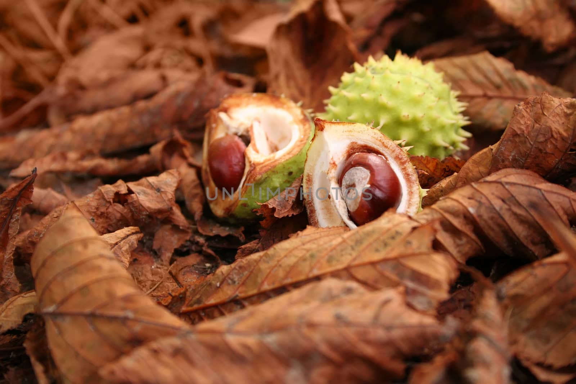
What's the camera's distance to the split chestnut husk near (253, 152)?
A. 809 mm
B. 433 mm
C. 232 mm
C. 232 mm
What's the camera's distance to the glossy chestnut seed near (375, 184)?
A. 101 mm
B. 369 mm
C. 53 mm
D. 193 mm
D. 193 mm
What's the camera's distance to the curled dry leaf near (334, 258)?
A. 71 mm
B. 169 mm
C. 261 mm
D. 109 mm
B. 169 mm
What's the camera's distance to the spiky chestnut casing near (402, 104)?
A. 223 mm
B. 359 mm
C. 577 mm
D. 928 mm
A. 223 mm
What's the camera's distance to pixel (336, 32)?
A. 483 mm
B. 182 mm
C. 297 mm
C. 297 mm
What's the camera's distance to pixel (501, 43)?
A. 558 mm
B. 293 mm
B. 293 mm
